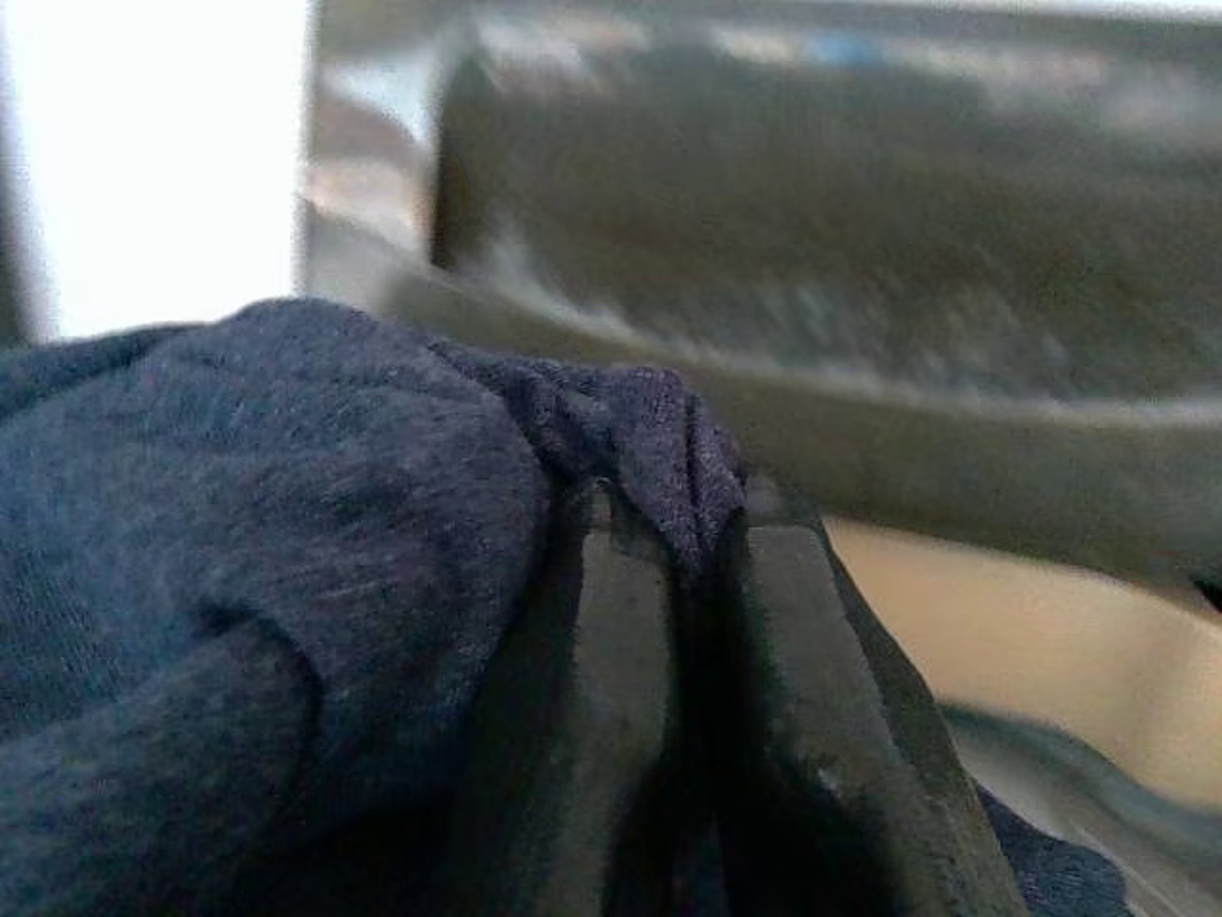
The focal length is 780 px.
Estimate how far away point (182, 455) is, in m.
0.069
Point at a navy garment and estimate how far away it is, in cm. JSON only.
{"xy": [273, 514], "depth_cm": 6.1}
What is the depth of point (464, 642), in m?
0.066
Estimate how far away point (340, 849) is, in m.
0.065
